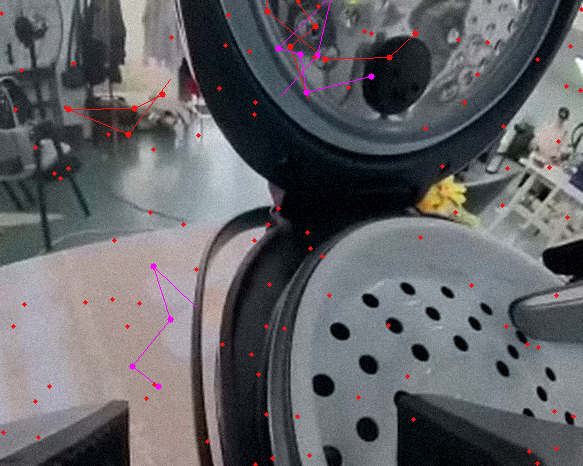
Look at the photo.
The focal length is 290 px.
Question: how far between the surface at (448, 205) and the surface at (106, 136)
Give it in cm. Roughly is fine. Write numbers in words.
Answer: two hundred sixty-six centimetres

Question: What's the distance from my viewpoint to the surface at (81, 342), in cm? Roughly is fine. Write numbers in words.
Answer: twenty-four centimetres

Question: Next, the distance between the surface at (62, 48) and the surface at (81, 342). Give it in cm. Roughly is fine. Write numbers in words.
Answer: two hundred seventy-eight centimetres

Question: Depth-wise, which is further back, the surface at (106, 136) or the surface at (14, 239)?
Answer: the surface at (106, 136)

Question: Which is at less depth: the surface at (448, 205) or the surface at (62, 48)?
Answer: the surface at (448, 205)

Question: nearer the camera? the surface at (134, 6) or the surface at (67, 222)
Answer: the surface at (67, 222)

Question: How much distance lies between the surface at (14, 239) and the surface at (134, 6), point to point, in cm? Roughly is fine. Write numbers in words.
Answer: two hundred twenty-one centimetres

